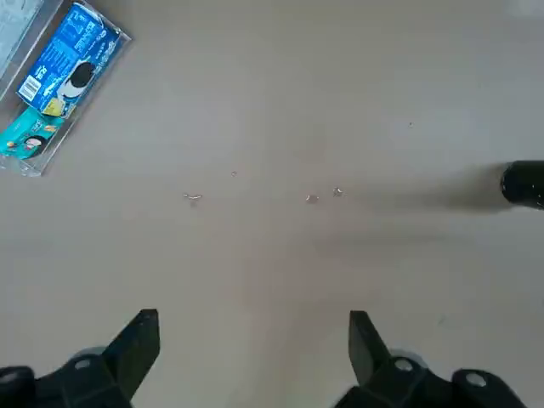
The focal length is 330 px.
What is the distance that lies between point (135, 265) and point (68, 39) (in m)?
0.407

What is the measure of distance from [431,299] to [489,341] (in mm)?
157

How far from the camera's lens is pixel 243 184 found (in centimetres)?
62.3

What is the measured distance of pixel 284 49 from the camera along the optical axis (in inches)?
23.02

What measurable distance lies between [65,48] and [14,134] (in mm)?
168

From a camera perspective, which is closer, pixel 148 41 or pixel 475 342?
pixel 148 41

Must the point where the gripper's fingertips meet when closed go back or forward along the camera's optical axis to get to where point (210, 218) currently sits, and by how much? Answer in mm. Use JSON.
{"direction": "forward", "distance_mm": 478}

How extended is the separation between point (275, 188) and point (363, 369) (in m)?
0.514

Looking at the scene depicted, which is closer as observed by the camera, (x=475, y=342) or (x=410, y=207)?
(x=410, y=207)

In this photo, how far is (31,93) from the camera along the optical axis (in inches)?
20.91

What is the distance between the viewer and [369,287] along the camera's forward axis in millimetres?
657

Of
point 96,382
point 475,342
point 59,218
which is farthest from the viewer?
point 475,342

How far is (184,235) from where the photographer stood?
2.098 ft

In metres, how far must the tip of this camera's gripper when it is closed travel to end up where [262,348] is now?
0.574

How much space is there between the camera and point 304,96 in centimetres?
59.8

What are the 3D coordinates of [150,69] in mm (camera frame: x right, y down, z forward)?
(-220, -251, 589)

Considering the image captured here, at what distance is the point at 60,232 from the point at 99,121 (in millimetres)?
230

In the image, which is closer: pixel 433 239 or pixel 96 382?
pixel 96 382

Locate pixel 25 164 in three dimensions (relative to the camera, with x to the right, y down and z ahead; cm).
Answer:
(-46.4, -8.3, 61.0)

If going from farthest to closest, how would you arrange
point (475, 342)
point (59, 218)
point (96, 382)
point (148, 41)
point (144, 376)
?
point (475, 342)
point (59, 218)
point (148, 41)
point (144, 376)
point (96, 382)

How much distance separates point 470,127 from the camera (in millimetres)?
607

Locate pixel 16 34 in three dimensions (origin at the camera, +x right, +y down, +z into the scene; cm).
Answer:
(-38.3, -26.0, 49.0)

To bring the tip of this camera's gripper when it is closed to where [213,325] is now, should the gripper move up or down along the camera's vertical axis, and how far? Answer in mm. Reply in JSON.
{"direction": "down", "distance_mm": 186}

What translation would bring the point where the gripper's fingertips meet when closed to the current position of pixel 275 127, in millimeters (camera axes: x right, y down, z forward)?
(13, -199, 451)

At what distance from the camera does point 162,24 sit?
577 mm

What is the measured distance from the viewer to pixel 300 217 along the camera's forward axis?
0.634 meters

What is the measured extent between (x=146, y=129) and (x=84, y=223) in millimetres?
220
